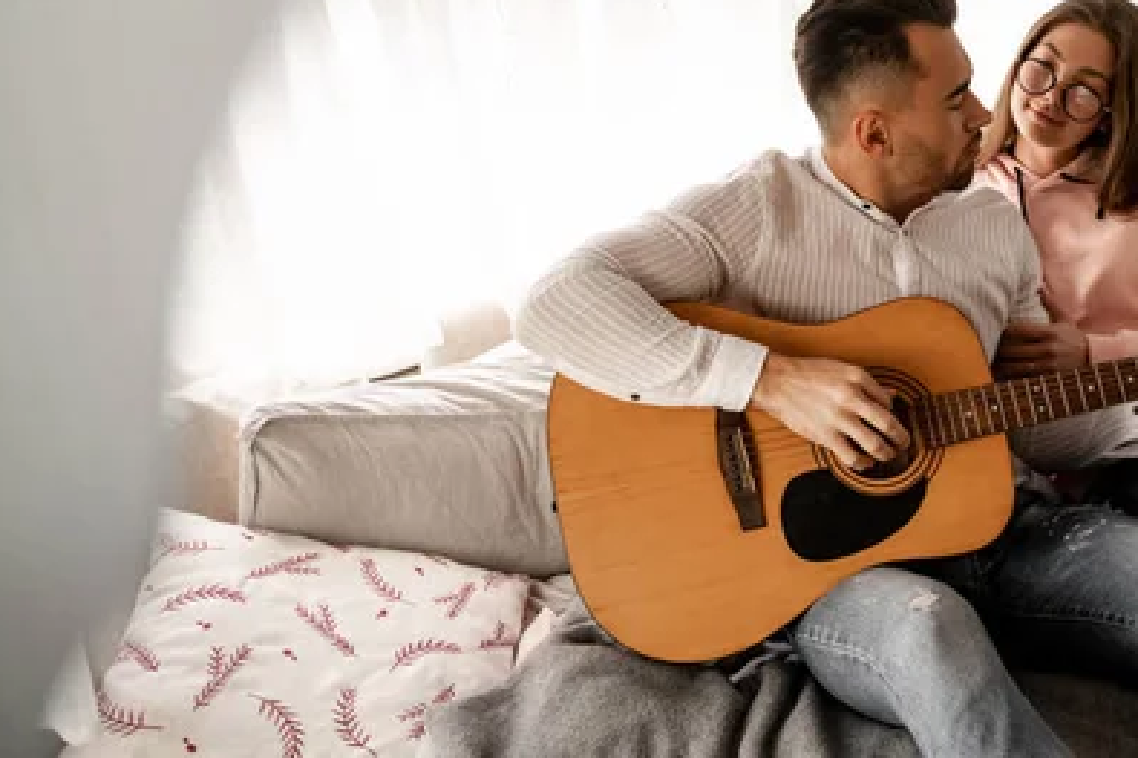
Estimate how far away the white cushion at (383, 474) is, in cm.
176.6
